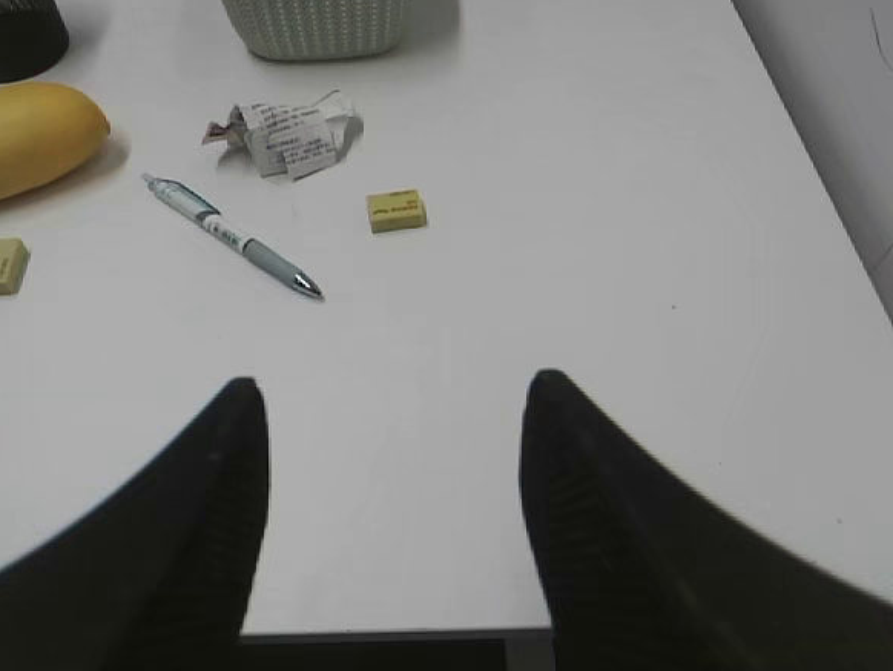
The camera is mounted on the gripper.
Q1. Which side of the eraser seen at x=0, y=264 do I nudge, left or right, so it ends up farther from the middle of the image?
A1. Right

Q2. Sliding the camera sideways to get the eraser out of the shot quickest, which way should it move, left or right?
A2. Right

